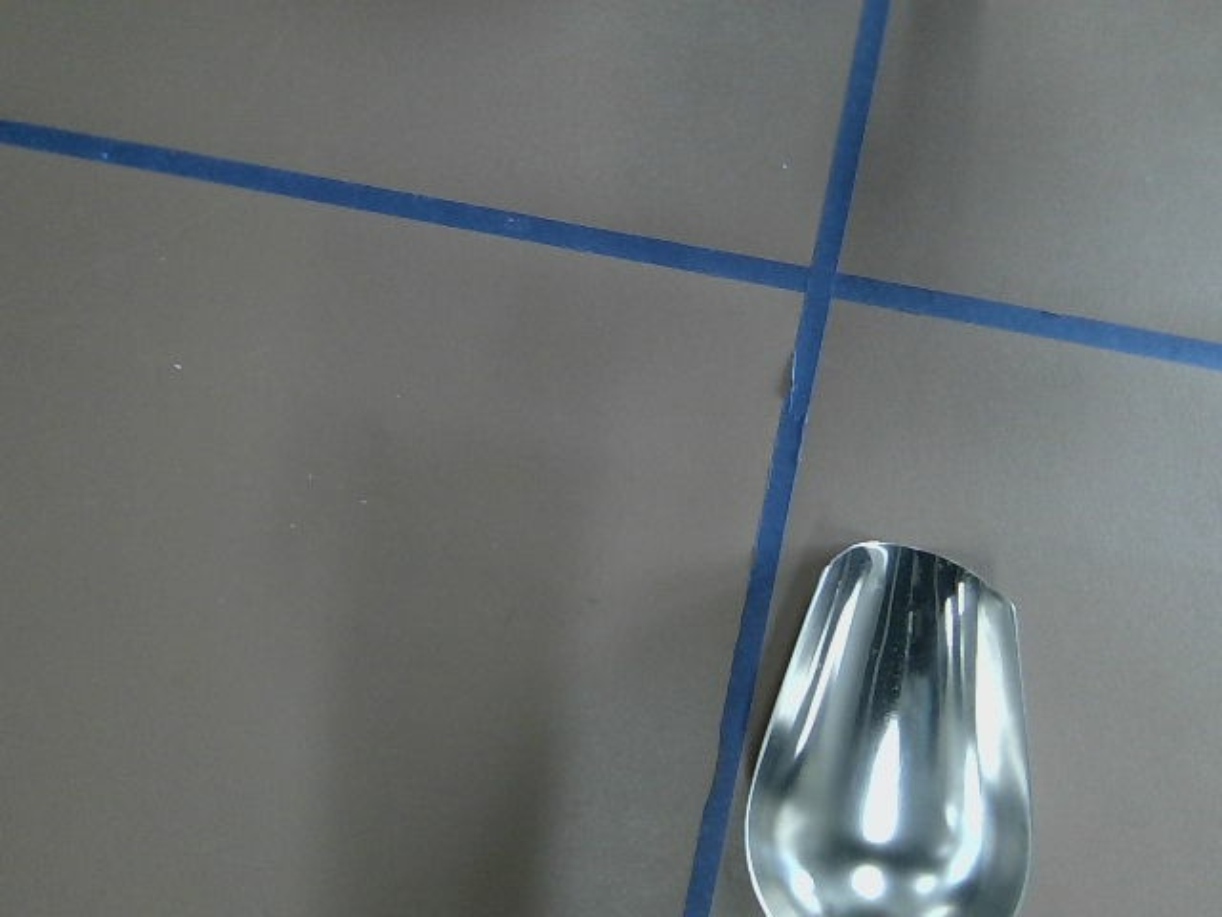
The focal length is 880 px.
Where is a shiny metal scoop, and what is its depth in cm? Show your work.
Pixel: (888, 807)
Opposite edges: (768, 729), (1024, 729)
Size in pixels = 1024 - 768 = 256 px
Real size ≈ 9.4 cm
Depth = focal length · real size / size in pixels = 880 · 9.4 / 256 = 32.3 cm
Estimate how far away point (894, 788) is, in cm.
32.3
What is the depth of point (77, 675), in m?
0.349
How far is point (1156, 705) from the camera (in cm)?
33.6
